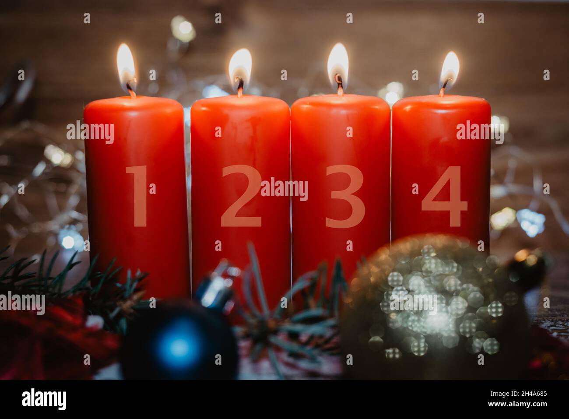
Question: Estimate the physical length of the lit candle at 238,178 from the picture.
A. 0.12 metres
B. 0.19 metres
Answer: A

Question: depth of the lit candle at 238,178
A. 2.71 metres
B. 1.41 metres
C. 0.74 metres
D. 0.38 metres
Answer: D

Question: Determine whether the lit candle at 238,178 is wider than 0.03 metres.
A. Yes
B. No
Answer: A

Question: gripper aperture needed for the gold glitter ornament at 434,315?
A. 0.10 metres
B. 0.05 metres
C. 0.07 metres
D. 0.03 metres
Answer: C

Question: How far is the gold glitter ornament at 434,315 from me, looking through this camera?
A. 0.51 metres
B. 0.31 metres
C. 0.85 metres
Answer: B

